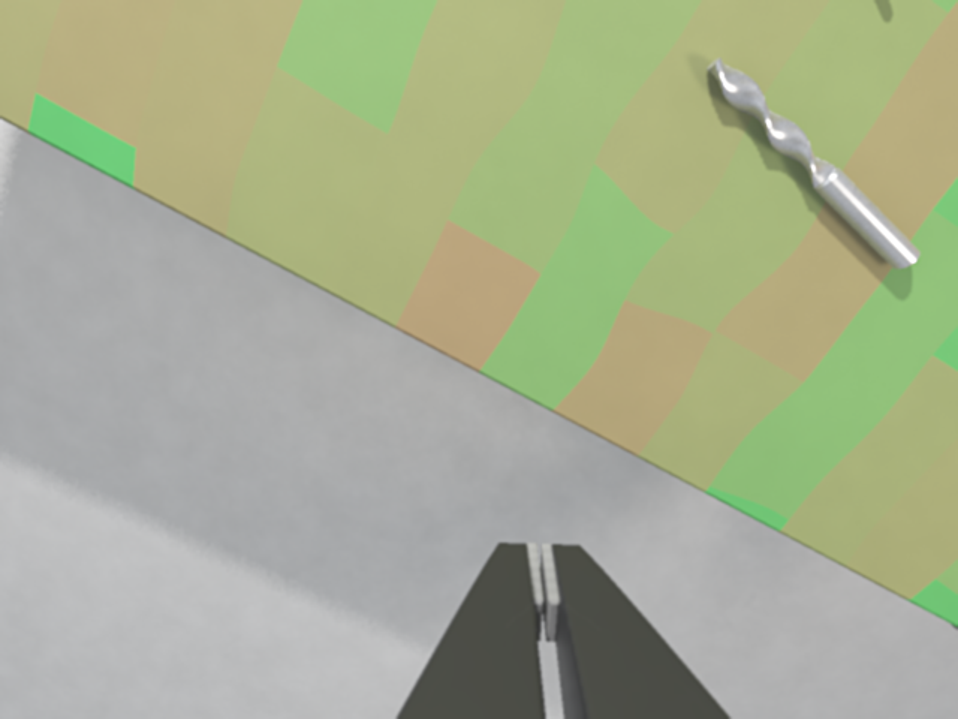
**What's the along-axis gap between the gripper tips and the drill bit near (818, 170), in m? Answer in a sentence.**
For the fingertips to be even with the drill bit near (818, 170), the arm must advance 0.119 meters.

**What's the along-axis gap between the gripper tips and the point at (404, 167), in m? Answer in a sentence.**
For the fingertips to be even with the point at (404, 167), the arm must advance 0.128 meters.

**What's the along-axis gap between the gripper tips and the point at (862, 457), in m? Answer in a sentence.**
For the fingertips to be even with the point at (862, 457), the arm must advance 0.123 meters.

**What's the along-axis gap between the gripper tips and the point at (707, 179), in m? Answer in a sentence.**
For the fingertips to be even with the point at (707, 179), the arm must advance 0.127 meters.

